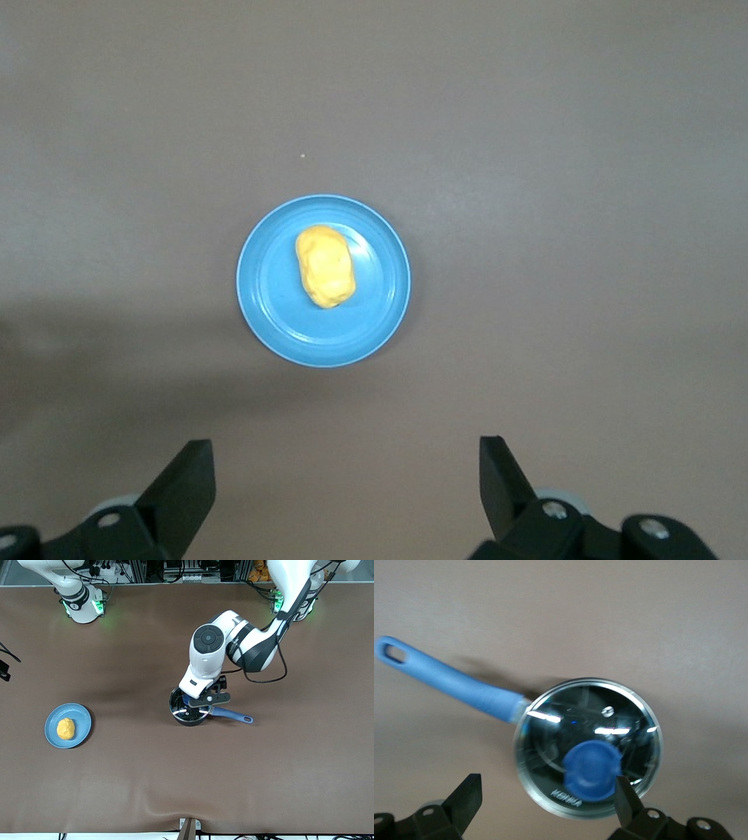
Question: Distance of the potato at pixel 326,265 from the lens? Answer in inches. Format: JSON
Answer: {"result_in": 19.0}

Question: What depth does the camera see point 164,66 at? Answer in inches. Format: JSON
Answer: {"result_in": 20.4}

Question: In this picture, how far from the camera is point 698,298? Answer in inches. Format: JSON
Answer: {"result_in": 21.7}

